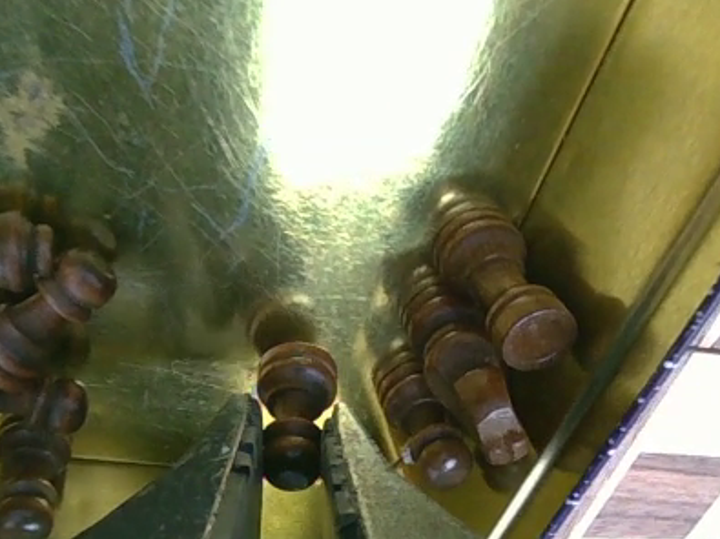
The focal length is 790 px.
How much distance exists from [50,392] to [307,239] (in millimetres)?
56

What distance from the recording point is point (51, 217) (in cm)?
13.5

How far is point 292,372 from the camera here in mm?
146

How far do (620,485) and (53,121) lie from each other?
0.460 feet

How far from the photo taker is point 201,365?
6.30 inches

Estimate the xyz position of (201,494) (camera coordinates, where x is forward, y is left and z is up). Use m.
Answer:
(0.092, 0.019, -0.027)

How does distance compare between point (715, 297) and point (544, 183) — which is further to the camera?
point (544, 183)

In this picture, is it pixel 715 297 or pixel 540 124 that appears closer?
pixel 715 297

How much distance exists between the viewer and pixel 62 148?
12.9 cm

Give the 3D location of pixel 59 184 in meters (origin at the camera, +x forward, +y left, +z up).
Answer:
(0.132, 0.051, 0.014)

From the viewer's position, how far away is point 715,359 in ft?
0.529

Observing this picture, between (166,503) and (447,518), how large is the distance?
0.032 meters

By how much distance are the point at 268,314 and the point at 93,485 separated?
5.3cm

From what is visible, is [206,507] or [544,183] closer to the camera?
[206,507]

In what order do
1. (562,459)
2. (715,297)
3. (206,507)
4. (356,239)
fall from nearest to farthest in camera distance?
(206,507)
(715,297)
(562,459)
(356,239)

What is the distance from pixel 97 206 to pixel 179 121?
0.070 feet

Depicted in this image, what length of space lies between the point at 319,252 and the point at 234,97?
35mm

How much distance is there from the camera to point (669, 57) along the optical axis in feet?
0.417

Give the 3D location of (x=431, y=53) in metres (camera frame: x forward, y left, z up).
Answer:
(0.135, -0.011, 0.036)

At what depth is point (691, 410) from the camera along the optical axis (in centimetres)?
16.9

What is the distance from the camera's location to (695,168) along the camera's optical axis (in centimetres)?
11.8

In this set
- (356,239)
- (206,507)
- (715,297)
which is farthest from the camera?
(356,239)

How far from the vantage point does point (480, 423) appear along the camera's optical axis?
136mm
